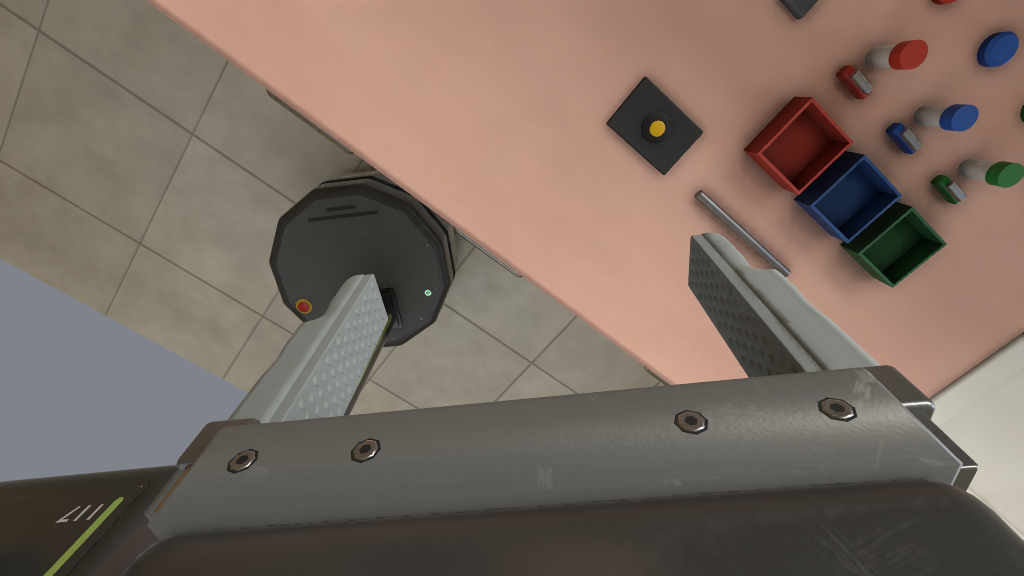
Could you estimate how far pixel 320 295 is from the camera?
1339mm

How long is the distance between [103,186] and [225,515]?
1.927m

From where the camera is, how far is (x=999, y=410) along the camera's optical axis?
646 millimetres

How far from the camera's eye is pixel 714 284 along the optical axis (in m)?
0.137

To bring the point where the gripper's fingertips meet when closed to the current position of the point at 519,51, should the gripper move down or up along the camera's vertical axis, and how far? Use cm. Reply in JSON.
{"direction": "up", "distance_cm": 24.0}

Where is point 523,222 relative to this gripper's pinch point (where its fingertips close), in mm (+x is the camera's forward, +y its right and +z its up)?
(378, 7, 75)

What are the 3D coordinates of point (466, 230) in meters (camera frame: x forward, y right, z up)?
(0.546, -0.055, 0.069)

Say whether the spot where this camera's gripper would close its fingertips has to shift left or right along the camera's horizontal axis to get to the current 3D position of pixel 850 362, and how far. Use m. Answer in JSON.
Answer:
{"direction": "right", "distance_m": 0.061}

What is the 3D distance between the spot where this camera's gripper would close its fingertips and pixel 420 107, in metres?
0.391

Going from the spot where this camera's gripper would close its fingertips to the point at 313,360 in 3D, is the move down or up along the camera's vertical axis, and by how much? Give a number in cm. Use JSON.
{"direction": "down", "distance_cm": 2.2}

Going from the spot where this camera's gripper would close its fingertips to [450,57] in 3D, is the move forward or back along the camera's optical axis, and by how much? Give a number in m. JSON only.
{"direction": "forward", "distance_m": 0.306}

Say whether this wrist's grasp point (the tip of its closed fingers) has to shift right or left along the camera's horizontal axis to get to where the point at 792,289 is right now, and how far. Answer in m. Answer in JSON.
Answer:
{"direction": "right", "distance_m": 0.065}

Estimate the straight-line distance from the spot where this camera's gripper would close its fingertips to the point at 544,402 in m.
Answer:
0.091

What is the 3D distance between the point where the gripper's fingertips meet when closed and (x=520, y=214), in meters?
0.383

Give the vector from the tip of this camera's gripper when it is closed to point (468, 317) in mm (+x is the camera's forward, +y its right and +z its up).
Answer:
(1502, -166, -111)

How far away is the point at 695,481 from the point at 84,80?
1918 millimetres

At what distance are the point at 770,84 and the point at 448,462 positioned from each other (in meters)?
0.556

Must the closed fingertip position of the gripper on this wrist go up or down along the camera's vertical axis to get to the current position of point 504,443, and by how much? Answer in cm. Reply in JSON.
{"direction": "down", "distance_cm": 2.7}

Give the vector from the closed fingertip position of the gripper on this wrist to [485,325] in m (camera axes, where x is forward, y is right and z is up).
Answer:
(1.515, -0.104, -0.141)

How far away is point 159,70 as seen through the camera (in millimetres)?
1329
